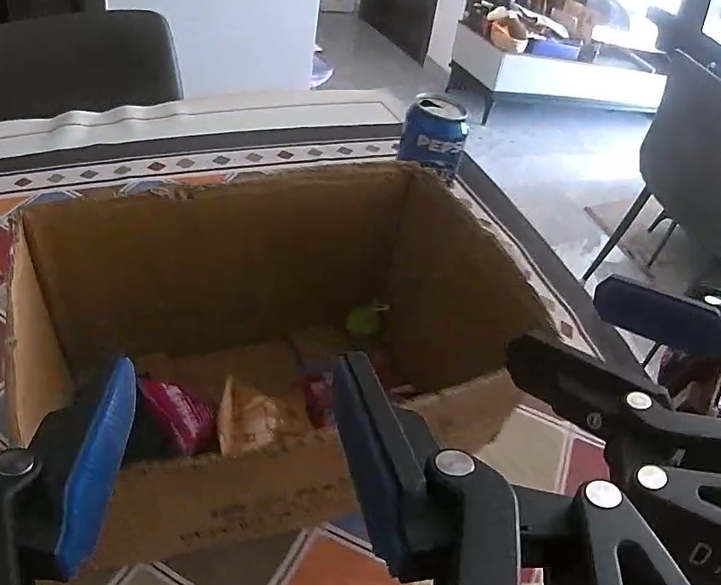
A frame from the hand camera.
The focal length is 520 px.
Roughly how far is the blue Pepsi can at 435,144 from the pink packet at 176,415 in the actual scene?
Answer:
332 millimetres or so.
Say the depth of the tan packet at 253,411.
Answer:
It's 288 millimetres away.
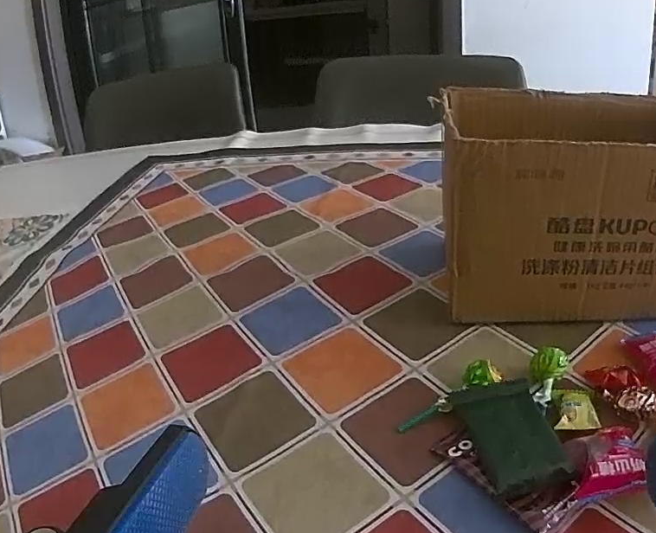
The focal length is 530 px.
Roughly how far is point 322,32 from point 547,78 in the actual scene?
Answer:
2215 millimetres or so.
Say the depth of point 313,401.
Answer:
It's 352 millimetres away.
